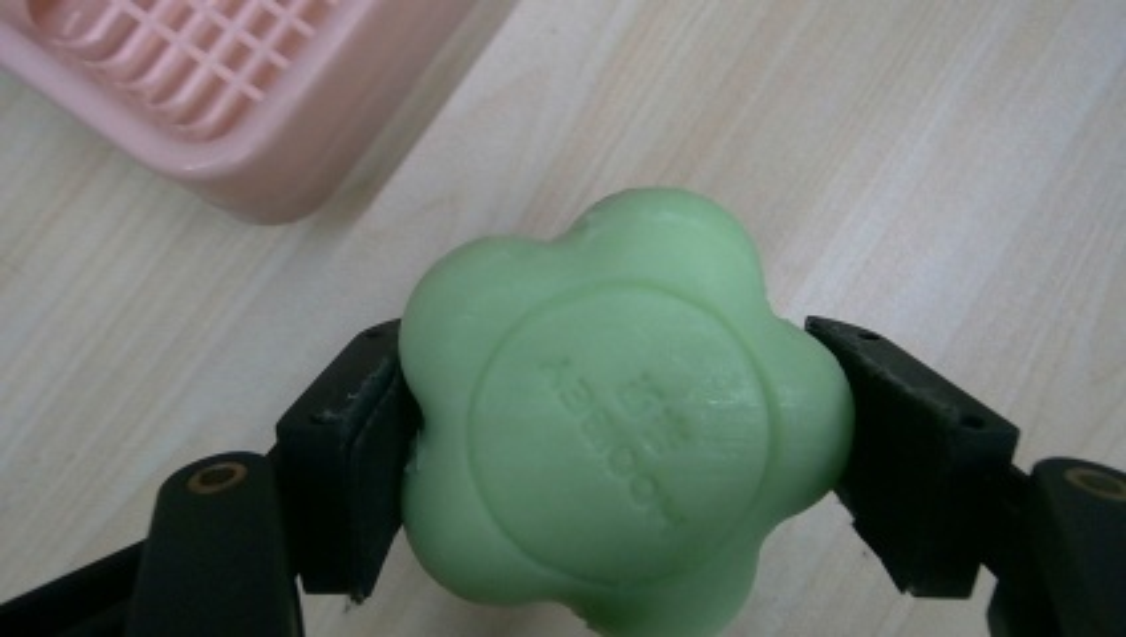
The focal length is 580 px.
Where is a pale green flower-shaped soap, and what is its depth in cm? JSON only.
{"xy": [638, 407], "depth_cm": 6.9}
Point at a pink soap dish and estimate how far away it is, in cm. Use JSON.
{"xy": [258, 120], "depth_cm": 11.8}
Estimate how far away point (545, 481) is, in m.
0.070
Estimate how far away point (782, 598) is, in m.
0.146
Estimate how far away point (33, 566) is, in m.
0.142
